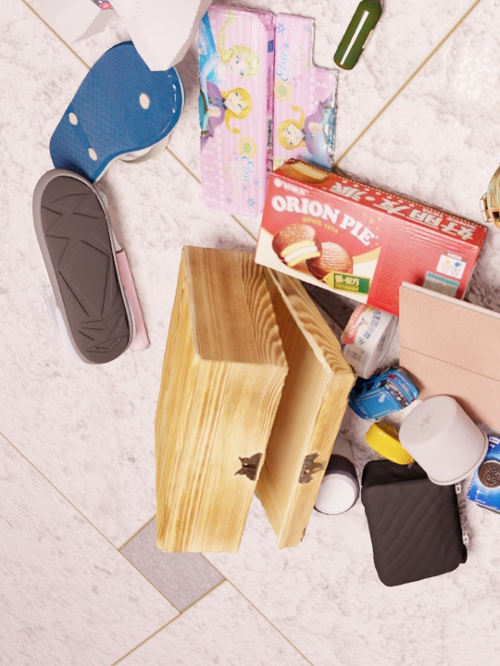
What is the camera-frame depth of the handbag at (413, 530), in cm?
107.7
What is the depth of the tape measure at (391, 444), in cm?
103.3
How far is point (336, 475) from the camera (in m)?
1.03
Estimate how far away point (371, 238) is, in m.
0.89
